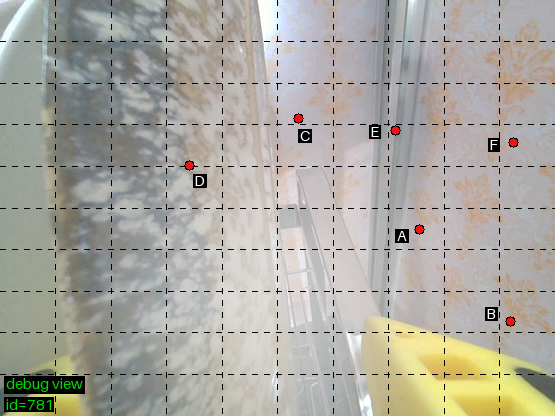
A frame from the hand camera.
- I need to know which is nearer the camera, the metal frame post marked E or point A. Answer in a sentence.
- The metal frame post marked E sits closer.
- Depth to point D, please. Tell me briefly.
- About 5.5 cm.
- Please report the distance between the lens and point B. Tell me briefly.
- About 31.3 cm.
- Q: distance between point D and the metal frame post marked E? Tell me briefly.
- Looks like 35.3 cm.
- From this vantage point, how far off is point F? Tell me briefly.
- Depth: 25.5 cm.
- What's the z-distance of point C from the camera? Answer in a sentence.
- That's 37.2 cm.
